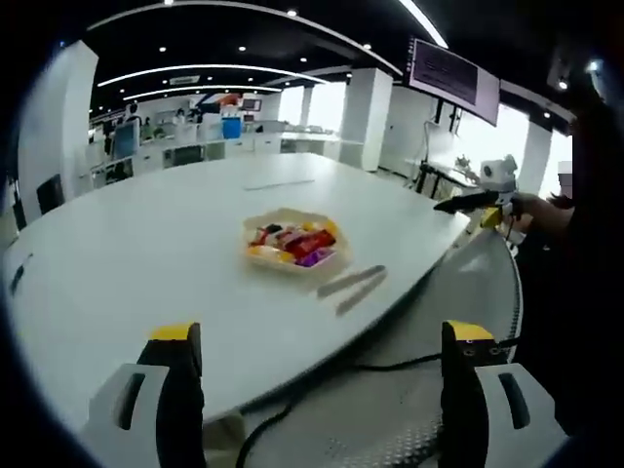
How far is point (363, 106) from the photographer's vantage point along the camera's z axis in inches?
146.38

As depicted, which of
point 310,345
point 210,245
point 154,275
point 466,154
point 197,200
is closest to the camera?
point 310,345

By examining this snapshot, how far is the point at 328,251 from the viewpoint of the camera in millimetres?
373

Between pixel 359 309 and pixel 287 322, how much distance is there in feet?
0.36

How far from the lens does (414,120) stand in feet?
13.06

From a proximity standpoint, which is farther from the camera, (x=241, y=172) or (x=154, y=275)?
(x=241, y=172)

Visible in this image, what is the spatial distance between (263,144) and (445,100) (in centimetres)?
223.8

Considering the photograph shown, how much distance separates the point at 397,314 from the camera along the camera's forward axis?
0.30 m

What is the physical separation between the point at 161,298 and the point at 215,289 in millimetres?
96

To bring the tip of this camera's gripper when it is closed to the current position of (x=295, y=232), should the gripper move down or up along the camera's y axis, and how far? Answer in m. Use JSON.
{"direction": "up", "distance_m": 0.059}

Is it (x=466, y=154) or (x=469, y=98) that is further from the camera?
(x=466, y=154)

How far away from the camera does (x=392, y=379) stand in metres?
0.20

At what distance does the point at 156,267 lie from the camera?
285 millimetres

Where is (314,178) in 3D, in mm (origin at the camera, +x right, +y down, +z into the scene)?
(-26, -245, 850)

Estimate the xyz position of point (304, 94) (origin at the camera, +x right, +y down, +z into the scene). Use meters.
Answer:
(-0.480, -4.331, 5.163)

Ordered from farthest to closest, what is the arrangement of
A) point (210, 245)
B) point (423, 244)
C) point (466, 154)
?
point (466, 154)
point (423, 244)
point (210, 245)

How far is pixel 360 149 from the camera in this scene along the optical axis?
3.94 meters

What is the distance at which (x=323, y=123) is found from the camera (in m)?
5.13

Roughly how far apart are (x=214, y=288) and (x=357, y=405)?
0.26 metres

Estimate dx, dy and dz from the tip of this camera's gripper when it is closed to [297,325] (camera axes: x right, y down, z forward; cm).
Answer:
(-2.8, 6.7, 13.2)

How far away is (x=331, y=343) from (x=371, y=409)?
3.98 inches

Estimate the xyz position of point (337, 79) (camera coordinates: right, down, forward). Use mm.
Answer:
(477, -4337, 4458)

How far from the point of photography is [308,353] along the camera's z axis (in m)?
0.22

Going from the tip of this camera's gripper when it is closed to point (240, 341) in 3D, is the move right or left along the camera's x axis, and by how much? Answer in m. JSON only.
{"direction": "left", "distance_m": 0.096}

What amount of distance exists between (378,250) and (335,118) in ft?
17.78

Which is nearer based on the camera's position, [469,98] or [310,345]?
[310,345]

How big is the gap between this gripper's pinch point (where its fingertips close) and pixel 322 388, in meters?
0.14
